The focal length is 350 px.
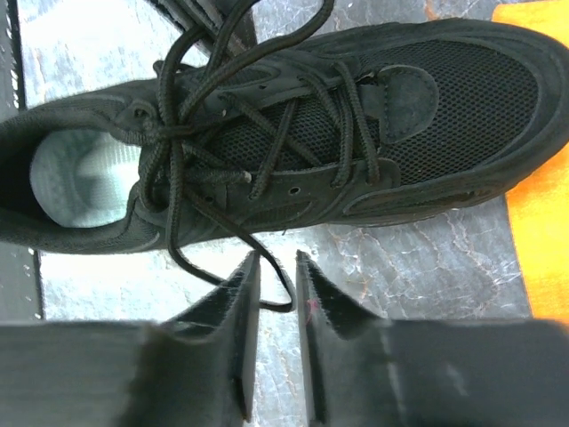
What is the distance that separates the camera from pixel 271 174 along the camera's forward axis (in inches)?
4.67

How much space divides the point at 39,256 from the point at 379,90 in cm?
28.8

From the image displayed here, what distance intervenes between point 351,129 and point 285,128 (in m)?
0.024

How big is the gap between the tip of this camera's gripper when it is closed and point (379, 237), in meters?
0.083

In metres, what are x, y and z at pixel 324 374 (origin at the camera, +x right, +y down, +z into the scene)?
(0.009, 0.035, 0.075)

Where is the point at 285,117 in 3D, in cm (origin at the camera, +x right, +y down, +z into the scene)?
(0.1, -3.4, 12.4)

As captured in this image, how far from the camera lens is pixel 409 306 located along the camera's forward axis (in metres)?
0.205

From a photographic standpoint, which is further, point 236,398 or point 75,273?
point 75,273

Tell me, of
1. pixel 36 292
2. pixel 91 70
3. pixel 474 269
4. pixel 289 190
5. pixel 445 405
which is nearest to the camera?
pixel 445 405

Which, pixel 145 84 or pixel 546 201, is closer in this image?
pixel 145 84

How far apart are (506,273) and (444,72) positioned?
122 mm

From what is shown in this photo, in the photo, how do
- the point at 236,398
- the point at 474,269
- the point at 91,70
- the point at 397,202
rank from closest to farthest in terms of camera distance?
the point at 236,398 < the point at 397,202 < the point at 474,269 < the point at 91,70

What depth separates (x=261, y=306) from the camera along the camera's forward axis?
0.227 m

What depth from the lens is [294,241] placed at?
22.1 centimetres

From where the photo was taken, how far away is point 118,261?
257 mm

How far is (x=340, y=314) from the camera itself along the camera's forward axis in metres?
0.083

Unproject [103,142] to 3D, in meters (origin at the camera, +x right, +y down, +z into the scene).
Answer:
(-0.099, -0.039, 0.190)

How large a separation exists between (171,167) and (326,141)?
56 mm

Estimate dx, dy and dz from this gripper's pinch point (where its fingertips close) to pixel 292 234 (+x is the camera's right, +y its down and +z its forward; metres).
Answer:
(0.008, -0.008, 0.072)

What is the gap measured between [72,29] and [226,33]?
21.3 cm

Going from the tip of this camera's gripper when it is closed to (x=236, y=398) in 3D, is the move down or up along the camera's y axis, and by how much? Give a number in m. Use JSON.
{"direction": "down", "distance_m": 0.026}

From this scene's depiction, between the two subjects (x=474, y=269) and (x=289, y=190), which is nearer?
(x=289, y=190)

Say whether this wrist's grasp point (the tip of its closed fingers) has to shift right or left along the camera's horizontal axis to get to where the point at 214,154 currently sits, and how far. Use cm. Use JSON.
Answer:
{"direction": "left", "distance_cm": 2.2}

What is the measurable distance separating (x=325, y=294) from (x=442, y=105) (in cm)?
8.4

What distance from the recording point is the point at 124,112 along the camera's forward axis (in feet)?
0.416

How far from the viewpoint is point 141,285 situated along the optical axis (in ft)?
0.832

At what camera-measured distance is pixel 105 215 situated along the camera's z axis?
0.195 metres
